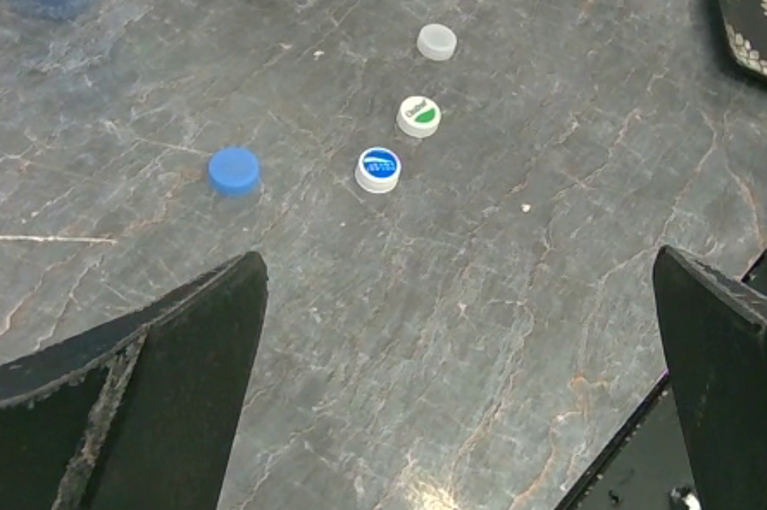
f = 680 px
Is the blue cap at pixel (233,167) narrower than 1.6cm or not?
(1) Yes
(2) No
2
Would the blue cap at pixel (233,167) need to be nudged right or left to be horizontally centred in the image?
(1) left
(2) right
2
